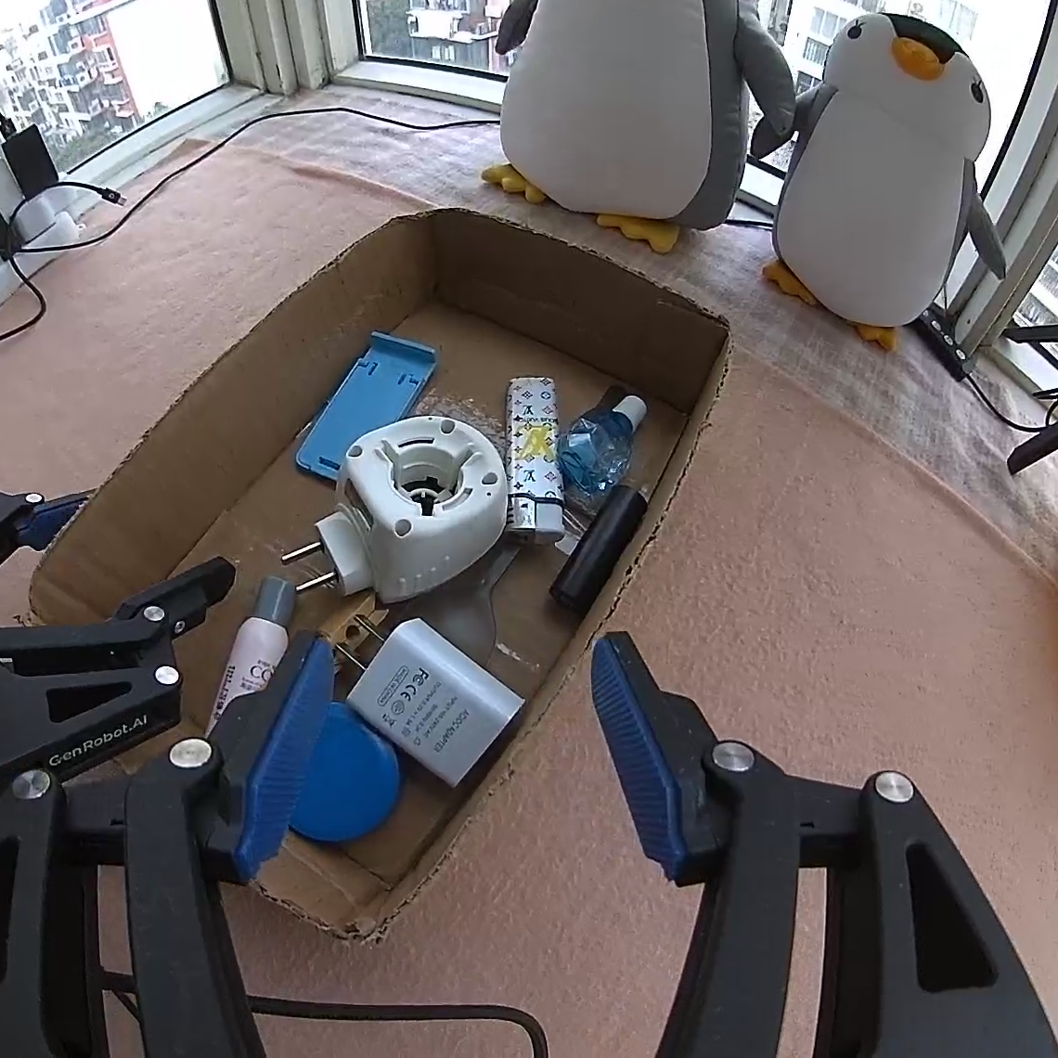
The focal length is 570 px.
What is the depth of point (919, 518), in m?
0.233
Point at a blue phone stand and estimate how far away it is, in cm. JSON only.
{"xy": [364, 404], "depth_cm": 26.2}
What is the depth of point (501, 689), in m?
0.175
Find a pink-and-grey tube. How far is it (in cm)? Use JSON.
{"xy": [254, 639], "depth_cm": 19.4}
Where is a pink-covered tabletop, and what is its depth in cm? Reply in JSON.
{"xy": [828, 576], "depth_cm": 22.1}
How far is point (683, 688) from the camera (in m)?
0.203
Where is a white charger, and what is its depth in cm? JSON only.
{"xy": [433, 700], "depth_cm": 17.0}
